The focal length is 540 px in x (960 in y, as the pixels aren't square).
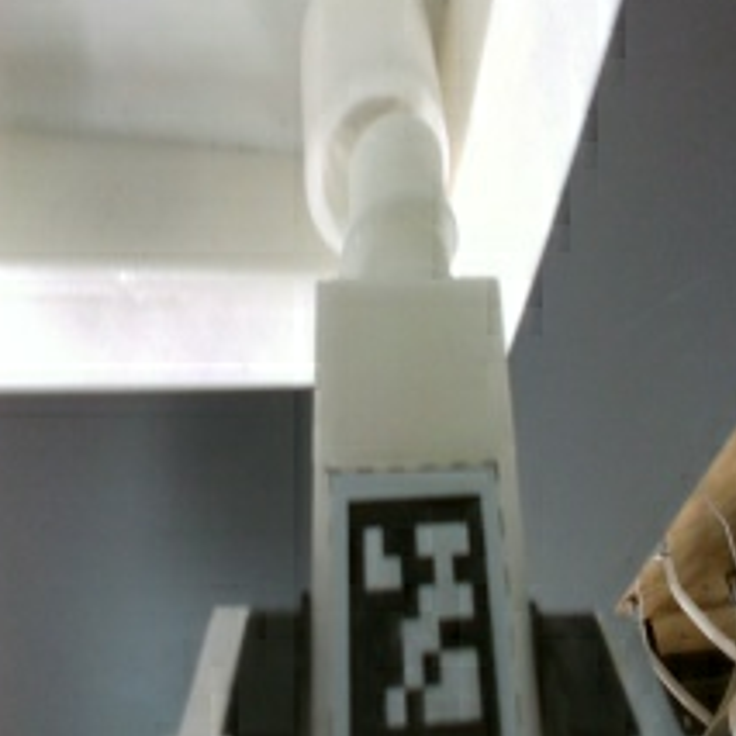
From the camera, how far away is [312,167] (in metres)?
0.119

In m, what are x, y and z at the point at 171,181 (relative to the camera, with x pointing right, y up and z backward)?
(-0.051, 0.027, -0.142)

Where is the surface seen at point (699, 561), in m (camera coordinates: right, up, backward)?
(1.304, -0.428, -2.125)

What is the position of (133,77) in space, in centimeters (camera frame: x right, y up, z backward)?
(-5.8, 4.0, -13.6)

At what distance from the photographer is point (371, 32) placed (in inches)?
4.61

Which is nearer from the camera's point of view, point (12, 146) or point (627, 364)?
point (12, 146)

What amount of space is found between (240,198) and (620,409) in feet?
0.573

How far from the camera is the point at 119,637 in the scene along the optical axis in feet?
0.931

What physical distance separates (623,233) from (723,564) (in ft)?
7.997

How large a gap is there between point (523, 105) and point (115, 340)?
0.342 ft

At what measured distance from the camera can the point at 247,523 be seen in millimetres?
246

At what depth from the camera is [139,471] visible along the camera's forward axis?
0.717 ft

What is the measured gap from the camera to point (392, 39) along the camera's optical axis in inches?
4.60

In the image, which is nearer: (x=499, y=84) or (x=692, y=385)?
(x=499, y=84)

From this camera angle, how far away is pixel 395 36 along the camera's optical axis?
0.118m

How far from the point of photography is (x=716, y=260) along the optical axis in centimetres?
19.7

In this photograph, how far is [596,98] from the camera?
6.21 inches

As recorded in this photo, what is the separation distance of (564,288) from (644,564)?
17.2cm

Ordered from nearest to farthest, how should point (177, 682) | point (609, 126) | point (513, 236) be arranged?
point (513, 236)
point (609, 126)
point (177, 682)

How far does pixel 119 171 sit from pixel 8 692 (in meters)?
0.242

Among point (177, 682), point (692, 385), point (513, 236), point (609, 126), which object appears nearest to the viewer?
point (513, 236)

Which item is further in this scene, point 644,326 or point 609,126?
point 644,326

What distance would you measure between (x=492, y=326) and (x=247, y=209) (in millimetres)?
80
